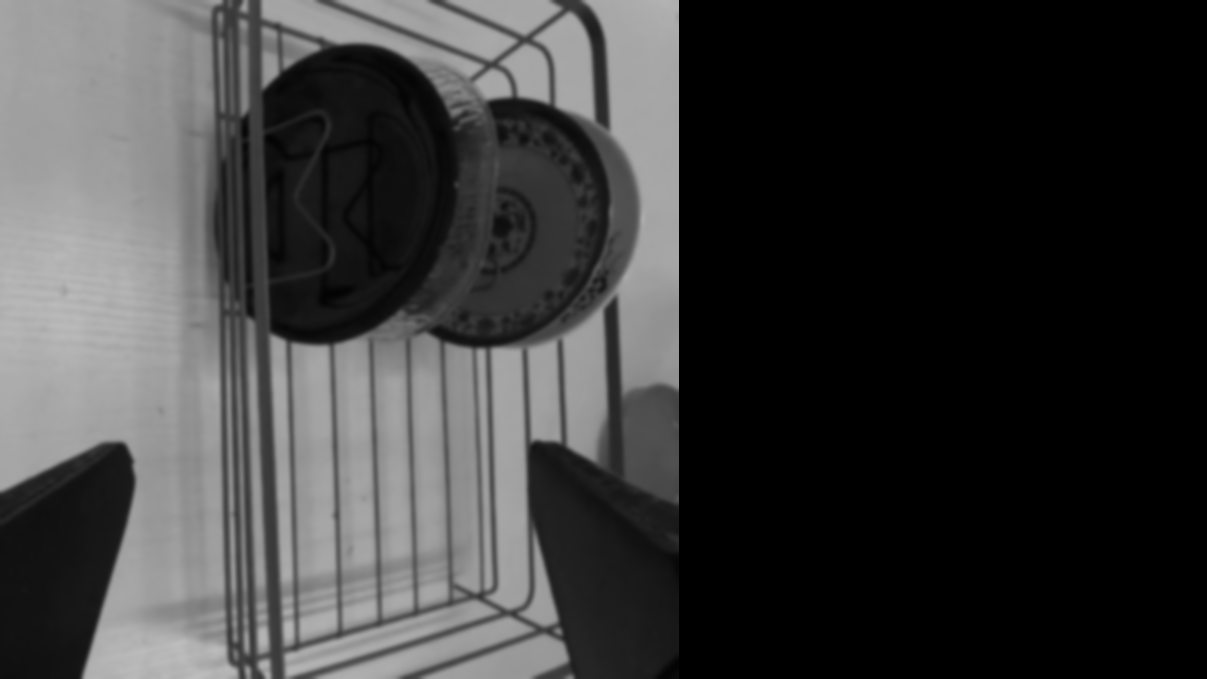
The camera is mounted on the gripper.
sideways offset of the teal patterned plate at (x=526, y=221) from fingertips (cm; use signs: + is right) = 11
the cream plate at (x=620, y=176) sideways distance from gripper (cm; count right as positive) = 16
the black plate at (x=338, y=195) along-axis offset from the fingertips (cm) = 20
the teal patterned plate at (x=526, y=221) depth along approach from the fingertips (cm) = 25
